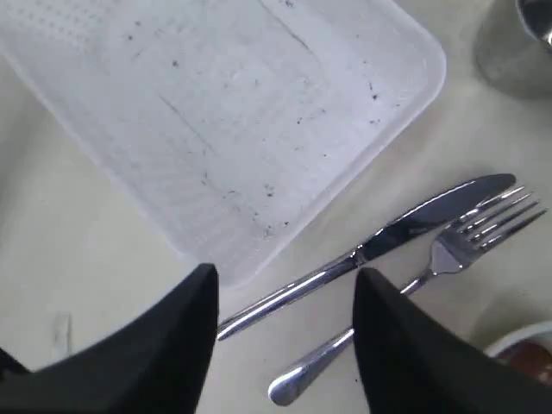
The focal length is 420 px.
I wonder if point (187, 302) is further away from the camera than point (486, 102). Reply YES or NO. NO.
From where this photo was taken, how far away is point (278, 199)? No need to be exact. Roughly 28 cm.
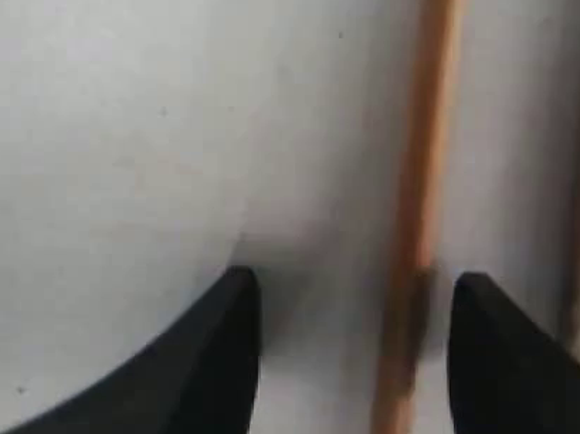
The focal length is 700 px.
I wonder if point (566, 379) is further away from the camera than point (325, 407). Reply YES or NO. NO.
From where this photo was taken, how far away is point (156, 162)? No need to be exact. Roughly 11 cm.
